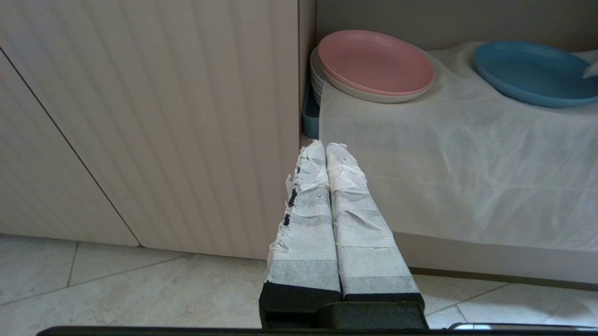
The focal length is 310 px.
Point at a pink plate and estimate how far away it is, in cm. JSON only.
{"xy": [374, 62], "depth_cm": 55.0}
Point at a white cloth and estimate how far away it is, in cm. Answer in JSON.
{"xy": [478, 160], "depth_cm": 47.3}
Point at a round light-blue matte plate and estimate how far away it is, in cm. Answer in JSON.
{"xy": [530, 70], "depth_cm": 54.0}
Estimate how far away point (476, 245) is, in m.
0.645
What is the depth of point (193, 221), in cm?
66.0
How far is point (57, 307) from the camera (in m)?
0.736
